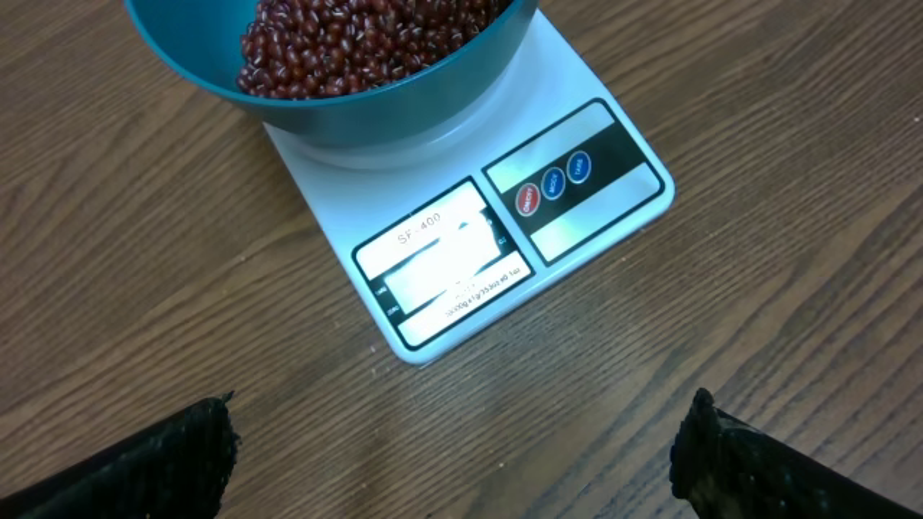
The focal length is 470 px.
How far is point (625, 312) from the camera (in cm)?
21.8
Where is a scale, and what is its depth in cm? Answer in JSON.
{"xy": [469, 211], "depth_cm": 21.9}
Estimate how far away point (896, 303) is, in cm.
20.6
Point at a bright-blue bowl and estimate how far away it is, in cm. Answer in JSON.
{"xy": [191, 29], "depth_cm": 19.0}
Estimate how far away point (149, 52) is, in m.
0.289
